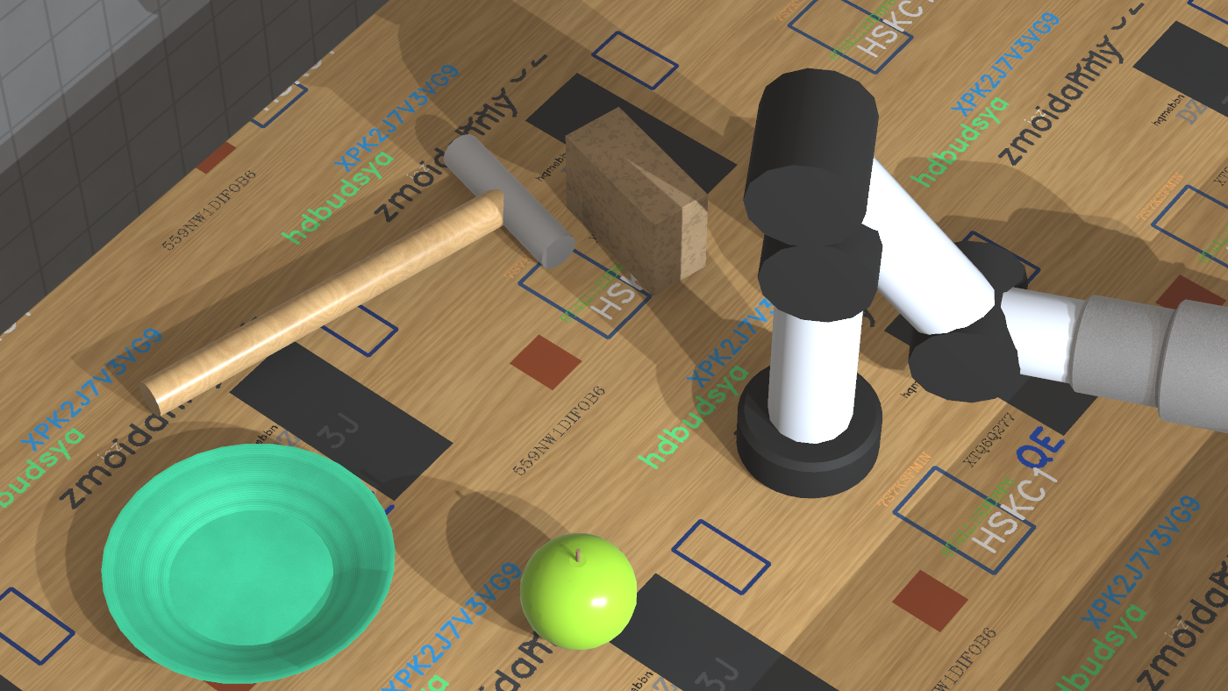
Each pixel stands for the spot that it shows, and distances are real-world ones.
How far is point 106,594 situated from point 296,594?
11.1cm

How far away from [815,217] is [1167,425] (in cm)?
34.9

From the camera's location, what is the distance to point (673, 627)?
1.90 m

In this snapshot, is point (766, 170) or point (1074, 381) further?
point (1074, 381)

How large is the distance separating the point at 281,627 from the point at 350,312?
24.5 centimetres

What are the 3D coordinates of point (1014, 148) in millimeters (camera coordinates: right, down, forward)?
(267, -131, 2143)

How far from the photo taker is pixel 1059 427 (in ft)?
6.55

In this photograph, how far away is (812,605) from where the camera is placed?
6.278 ft

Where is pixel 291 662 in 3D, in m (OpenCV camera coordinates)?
(-0.187, 0.184, 1.868)

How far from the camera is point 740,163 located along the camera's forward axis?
2135 mm

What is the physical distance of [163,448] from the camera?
1986 millimetres

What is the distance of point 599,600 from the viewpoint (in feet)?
6.07

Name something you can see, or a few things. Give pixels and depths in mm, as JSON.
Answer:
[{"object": "hammer", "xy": [374, 274], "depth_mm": 2043}, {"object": "box", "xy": [636, 201], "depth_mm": 2019}]

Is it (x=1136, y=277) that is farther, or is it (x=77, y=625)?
(x=1136, y=277)

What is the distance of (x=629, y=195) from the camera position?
6.633 ft

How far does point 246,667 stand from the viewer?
1868 mm

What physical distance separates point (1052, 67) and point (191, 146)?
66.0 cm
